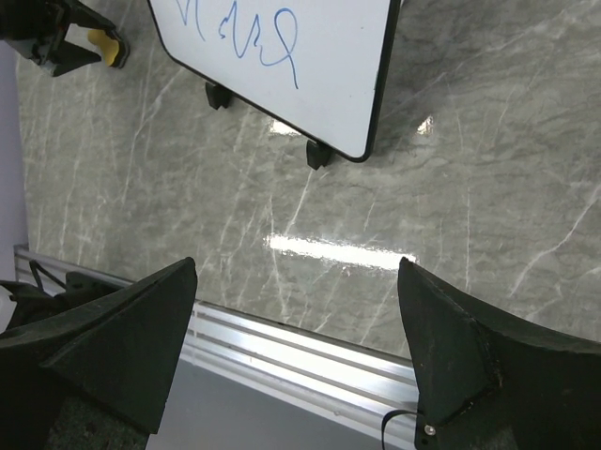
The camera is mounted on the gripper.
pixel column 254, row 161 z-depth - 42.4 cm
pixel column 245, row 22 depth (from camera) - 31.7 cm
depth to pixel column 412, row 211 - 34.1 cm
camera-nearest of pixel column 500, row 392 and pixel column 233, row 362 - Pixel column 500, row 392
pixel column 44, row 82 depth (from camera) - 63.0 cm
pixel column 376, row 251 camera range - 36.3 cm
